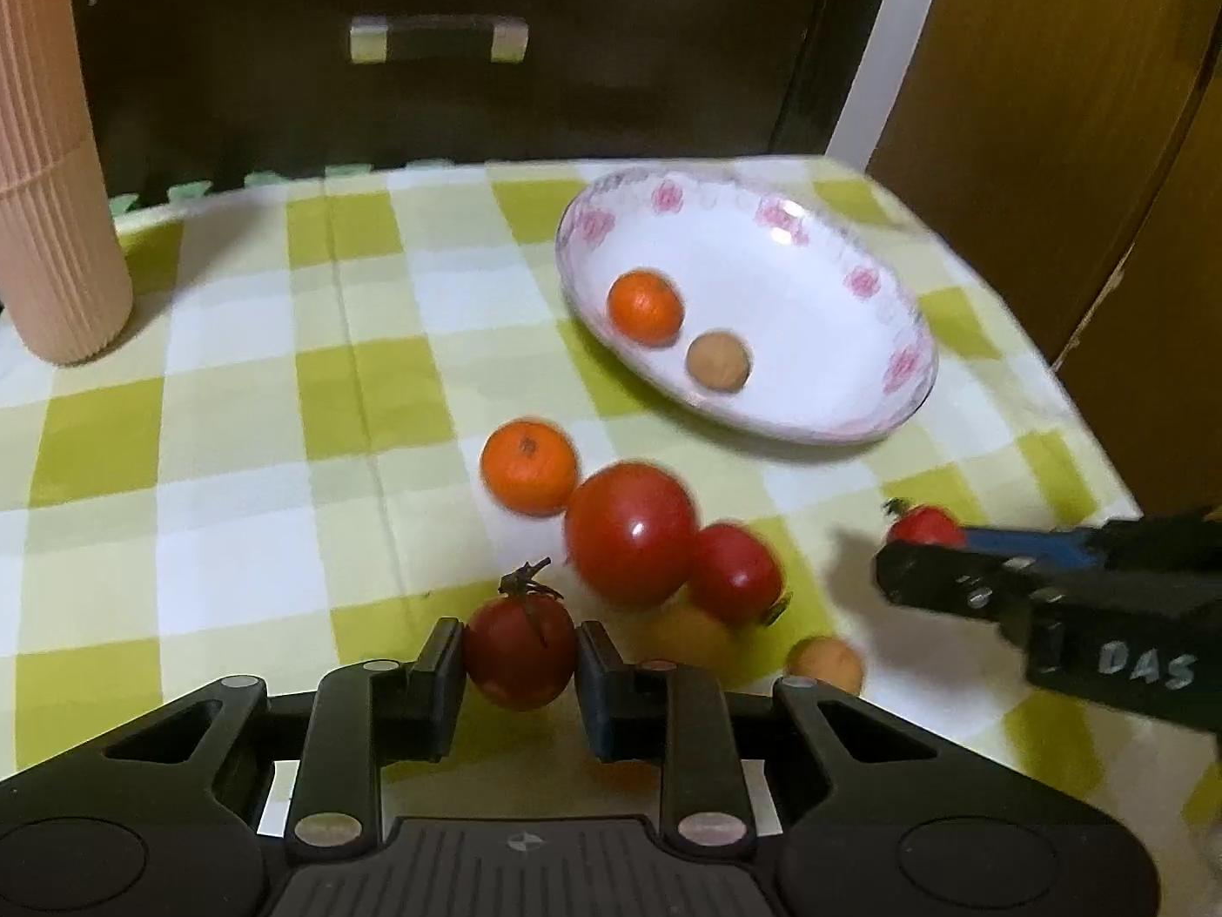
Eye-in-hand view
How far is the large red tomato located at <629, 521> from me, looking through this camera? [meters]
0.183 m

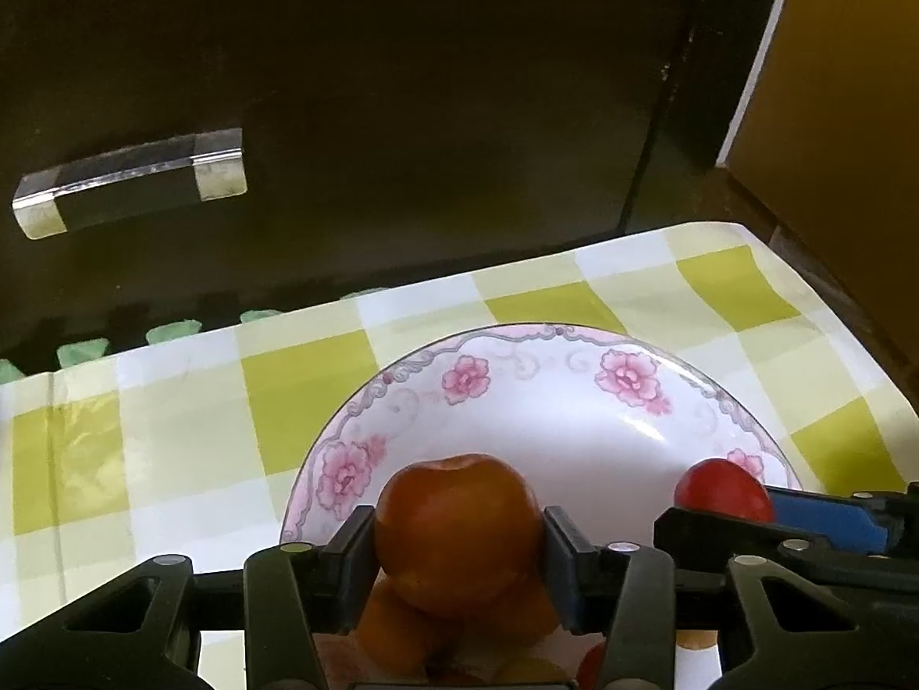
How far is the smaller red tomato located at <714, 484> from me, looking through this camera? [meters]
0.156 m

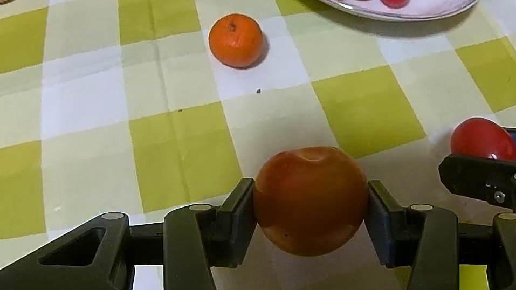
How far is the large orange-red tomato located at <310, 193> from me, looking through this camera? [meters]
0.123 m

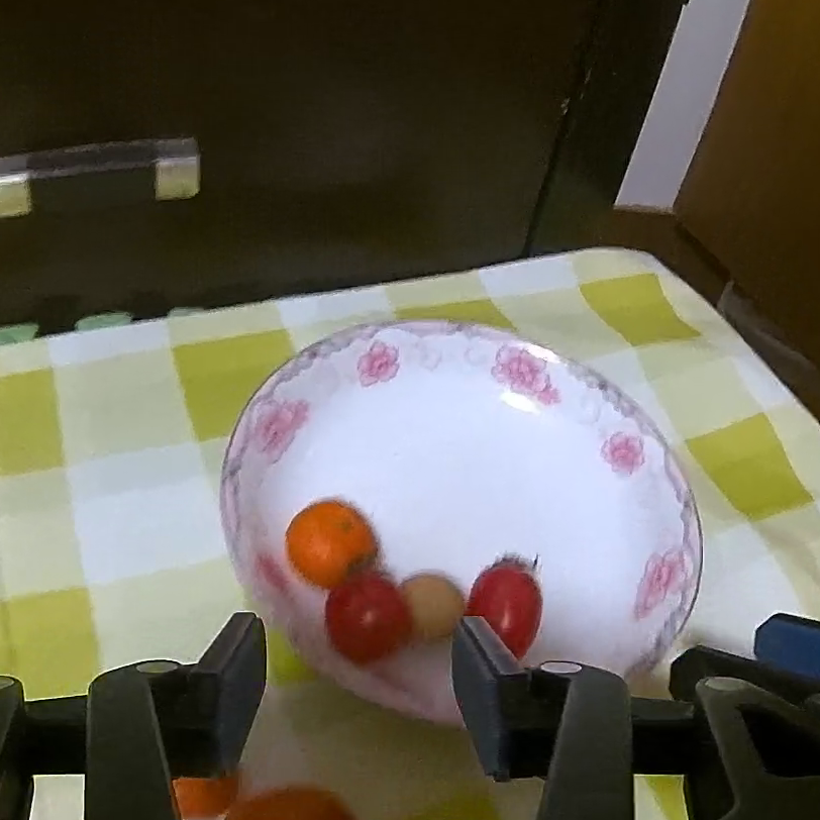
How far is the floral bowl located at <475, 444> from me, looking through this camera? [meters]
0.319 m

